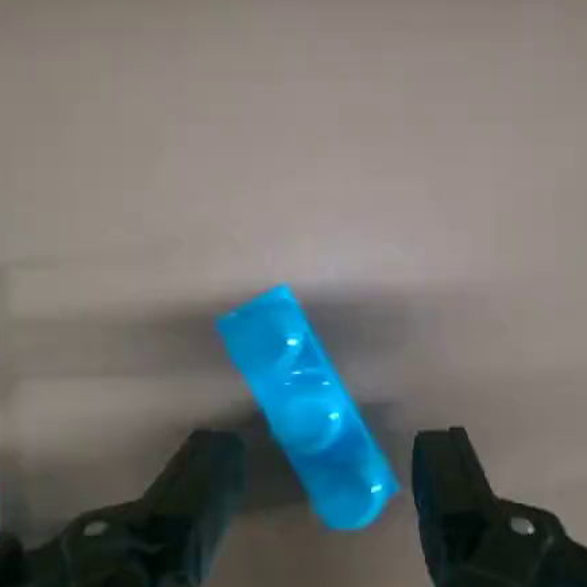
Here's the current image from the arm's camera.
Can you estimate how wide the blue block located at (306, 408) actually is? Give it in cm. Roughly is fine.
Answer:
3
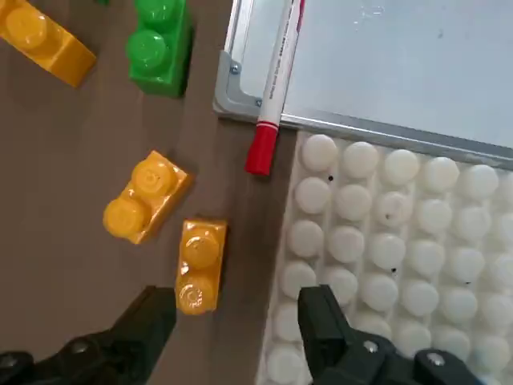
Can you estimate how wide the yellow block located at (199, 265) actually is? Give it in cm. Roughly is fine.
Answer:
3
